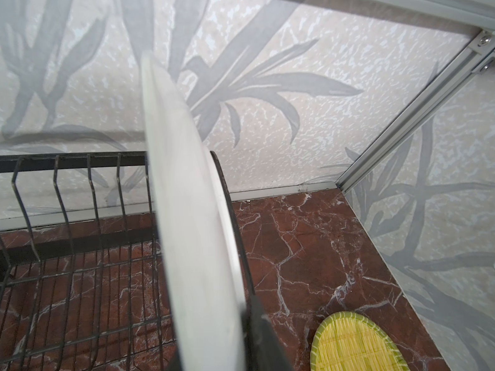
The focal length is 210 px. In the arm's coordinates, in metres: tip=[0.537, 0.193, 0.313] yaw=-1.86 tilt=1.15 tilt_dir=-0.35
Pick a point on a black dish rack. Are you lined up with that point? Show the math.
Black dish rack: pixel (61, 303)
Going straight down, the gripper lands at: (199, 349)
Gap right in the picture ~ -0.215 m
Gap up in the picture ~ 0.047 m
Picture right, in the arm's axes = (cos(yaw), sin(yaw)) = (cos(-1.86), sin(-1.86)) = (-0.285, -0.958)
Picture up, in the arm's axes = (-sin(yaw), cos(yaw)) = (0.958, -0.285)
Move = gap right * picture right + gap up * picture up = -0.215 * (-0.285, -0.958) + 0.047 * (0.958, -0.285) = (0.106, 0.193) m
Target = tip + move = (0.537, 0.193) + (0.106, 0.193) = (0.643, 0.386) m
Length of the move = sqrt(0.106**2 + 0.193**2) = 0.220 m
Lined up (within 0.02 m)? 0.220 >= 0.02, so no
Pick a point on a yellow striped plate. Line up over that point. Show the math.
Yellow striped plate: pixel (353, 345)
Going straight down, the gripper lands at: (199, 349)
Gap right in the picture ~ 0.265 m
Gap up in the picture ~ 0.010 m
Picture right, in the arm's axes = (cos(yaw), sin(yaw)) = (cos(-1.86), sin(-1.86)) = (-0.285, -0.958)
Picture up, in the arm's axes = (-sin(yaw), cos(yaw)) = (0.958, -0.285)
Move = gap right * picture right + gap up * picture up = 0.265 * (-0.285, -0.958) + 0.010 * (0.958, -0.285) = (-0.066, -0.257) m
Target = tip + move = (0.537, 0.193) + (-0.066, -0.257) = (0.471, -0.064) m
Length of the move = sqrt((-0.066)**2 + (-0.257)**2) = 0.265 m
Lined up already (within 0.02 m)? 0.265 >= 0.02, so no
